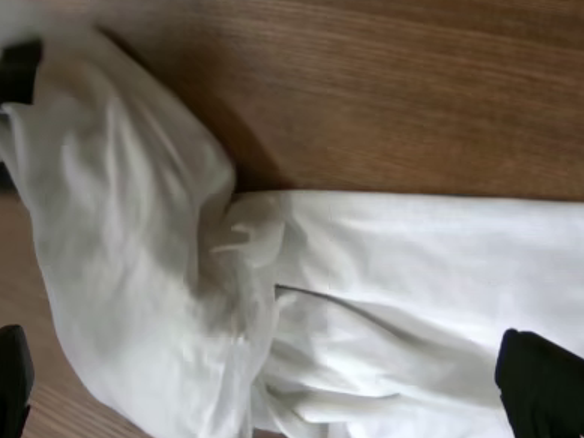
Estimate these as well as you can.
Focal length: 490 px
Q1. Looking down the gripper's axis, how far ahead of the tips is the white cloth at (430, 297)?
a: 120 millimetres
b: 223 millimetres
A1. a

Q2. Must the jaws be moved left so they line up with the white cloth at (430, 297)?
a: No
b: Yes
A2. a

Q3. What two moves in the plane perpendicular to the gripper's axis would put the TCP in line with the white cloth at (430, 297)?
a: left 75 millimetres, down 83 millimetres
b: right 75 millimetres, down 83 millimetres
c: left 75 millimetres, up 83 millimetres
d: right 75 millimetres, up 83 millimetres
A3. b

